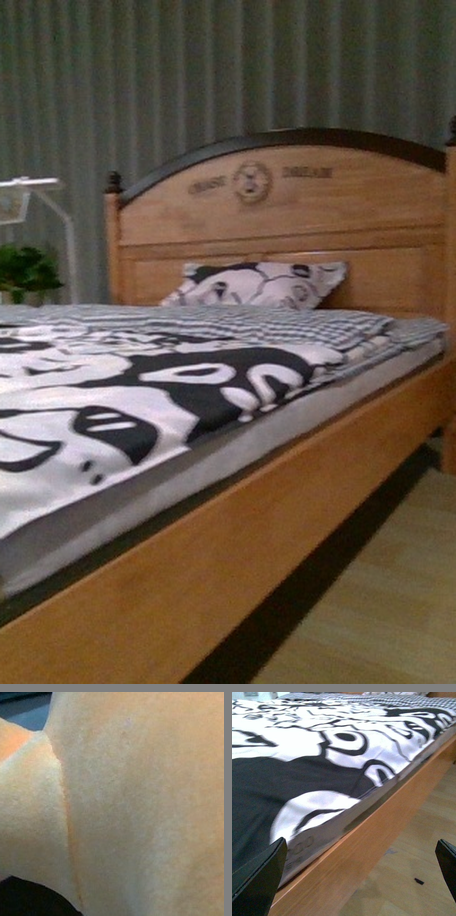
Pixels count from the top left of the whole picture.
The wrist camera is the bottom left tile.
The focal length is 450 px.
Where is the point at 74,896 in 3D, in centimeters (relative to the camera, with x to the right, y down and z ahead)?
(-1.0, 2.5, 12.2)

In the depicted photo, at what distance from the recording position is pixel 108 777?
9.9 cm

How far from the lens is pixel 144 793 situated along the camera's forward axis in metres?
0.084

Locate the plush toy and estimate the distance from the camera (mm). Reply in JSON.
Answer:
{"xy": [214, 847], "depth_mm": 63}

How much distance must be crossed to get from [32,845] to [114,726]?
38 mm

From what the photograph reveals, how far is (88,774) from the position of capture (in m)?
0.107

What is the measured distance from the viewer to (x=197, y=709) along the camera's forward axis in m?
0.083

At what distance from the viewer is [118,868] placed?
9.4cm

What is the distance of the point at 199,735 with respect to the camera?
0.254 ft

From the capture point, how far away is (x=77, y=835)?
0.370 ft

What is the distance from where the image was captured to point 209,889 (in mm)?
60

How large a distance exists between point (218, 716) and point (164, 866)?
1.10 inches

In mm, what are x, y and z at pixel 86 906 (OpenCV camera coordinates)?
(-7, 27, 121)

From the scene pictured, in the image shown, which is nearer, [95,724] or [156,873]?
[156,873]

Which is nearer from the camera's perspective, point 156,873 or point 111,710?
point 156,873

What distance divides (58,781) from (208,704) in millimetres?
45
